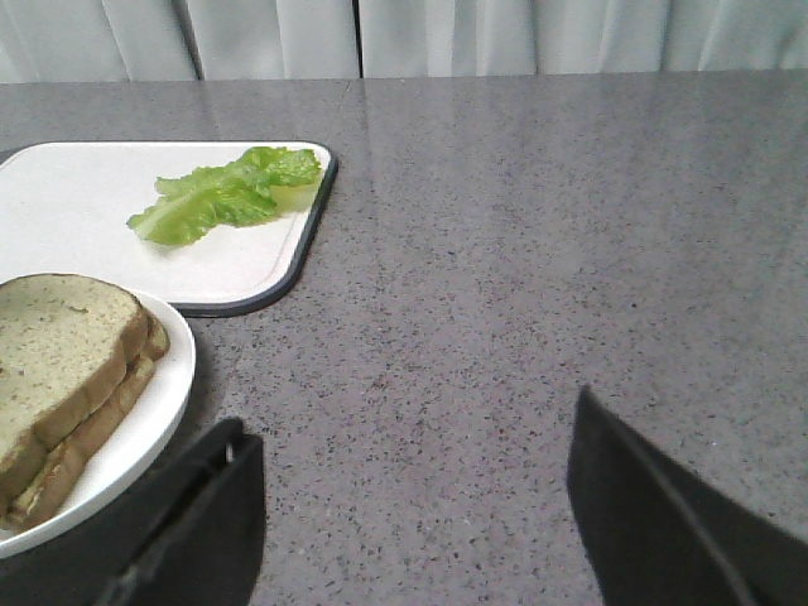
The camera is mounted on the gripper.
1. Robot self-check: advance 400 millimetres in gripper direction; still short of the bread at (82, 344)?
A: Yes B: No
B
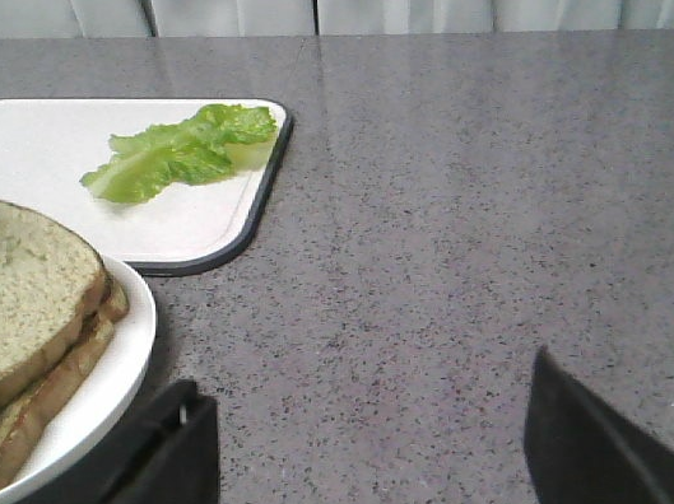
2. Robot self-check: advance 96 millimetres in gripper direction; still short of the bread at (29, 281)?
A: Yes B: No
A
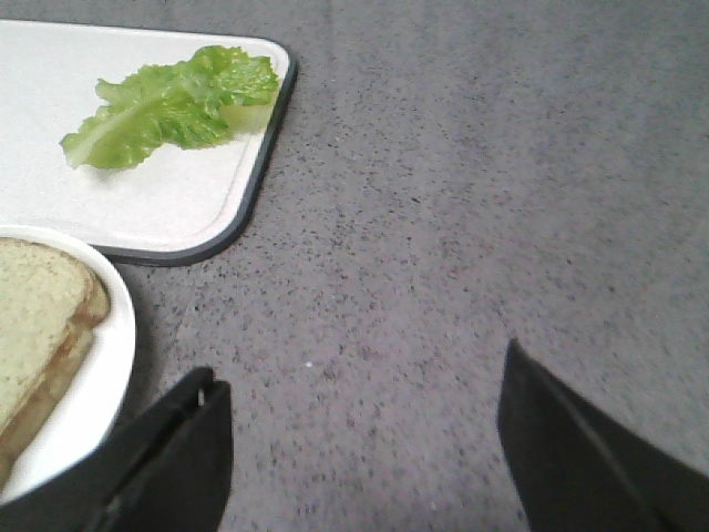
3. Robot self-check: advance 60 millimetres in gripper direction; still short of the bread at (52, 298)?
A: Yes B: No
A
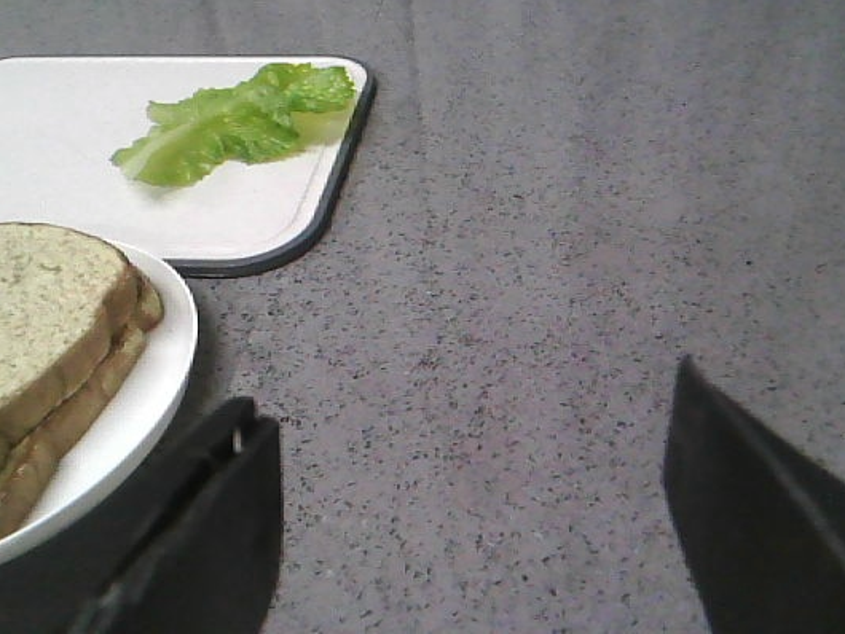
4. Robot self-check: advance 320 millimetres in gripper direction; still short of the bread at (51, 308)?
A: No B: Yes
A
